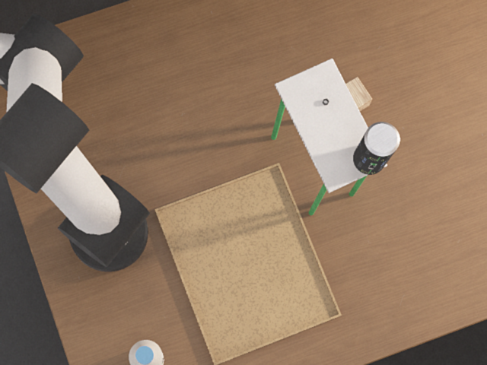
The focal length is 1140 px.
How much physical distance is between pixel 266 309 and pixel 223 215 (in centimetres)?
18.8

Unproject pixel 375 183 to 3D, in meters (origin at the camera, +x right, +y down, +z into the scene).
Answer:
(0.245, 0.002, 2.114)

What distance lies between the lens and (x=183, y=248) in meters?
2.070

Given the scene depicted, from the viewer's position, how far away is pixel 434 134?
7.019ft

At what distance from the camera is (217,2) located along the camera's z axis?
7.144 ft

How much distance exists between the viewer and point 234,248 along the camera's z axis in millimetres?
2074

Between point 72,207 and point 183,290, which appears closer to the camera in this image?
point 72,207

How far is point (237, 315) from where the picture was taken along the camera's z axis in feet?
6.718

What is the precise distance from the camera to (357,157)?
1.778 m

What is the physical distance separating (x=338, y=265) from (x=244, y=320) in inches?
7.81

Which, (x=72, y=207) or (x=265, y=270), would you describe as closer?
(x=72, y=207)

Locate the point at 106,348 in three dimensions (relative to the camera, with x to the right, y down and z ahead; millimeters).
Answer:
(-243, 296, 2028)

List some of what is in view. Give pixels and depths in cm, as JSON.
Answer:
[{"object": "can", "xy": [376, 147], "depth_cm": 168.9}]

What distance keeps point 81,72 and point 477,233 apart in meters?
0.795

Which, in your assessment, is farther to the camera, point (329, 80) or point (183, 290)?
point (183, 290)

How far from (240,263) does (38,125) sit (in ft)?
1.981

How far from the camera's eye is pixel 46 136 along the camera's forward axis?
5.207ft

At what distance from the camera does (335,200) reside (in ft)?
6.904
